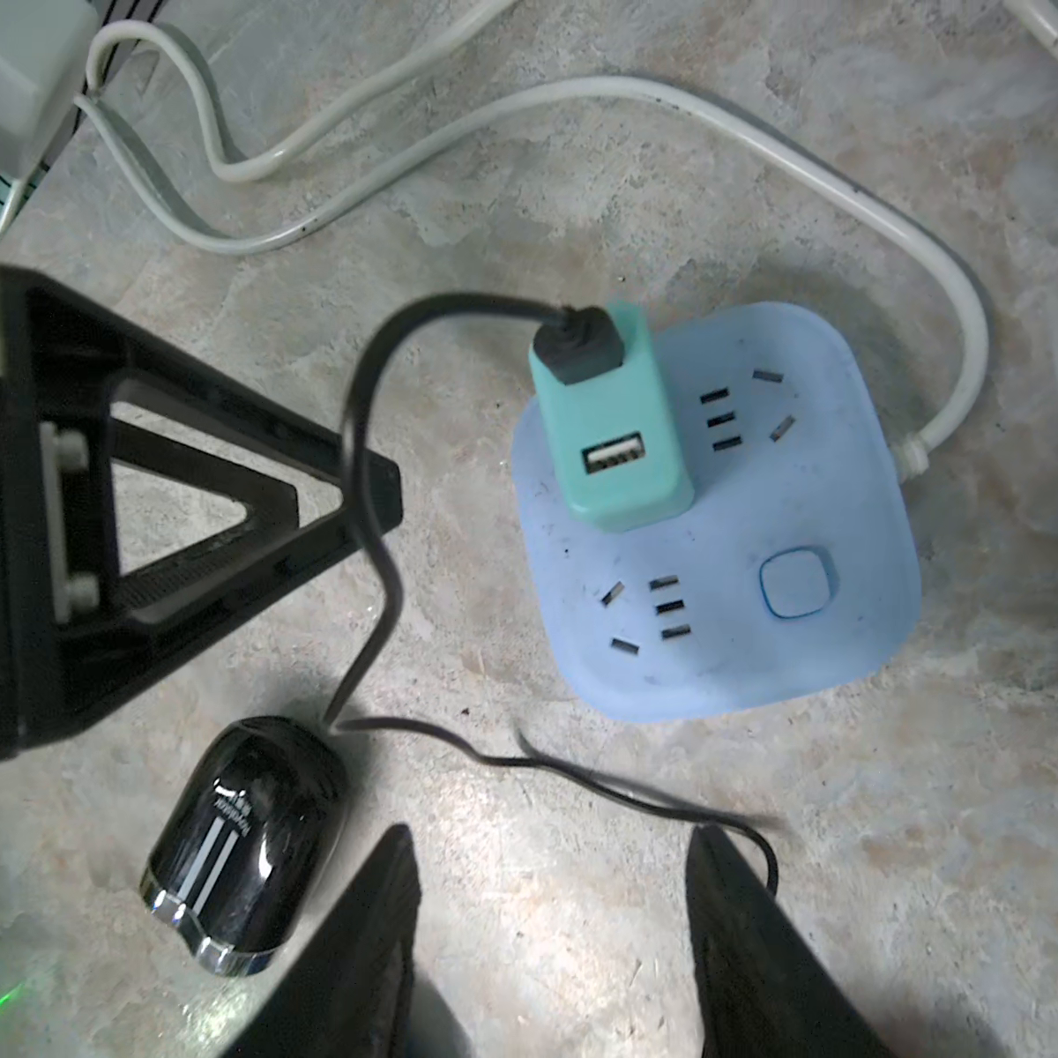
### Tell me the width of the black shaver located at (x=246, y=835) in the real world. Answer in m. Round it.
0.05 m, roughly.

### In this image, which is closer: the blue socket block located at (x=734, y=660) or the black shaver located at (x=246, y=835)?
The blue socket block is closer.

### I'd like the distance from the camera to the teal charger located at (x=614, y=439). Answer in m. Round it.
That's 0.12 m.

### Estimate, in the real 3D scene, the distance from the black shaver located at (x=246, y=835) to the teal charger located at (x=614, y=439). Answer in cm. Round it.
My estimate is 17 cm.

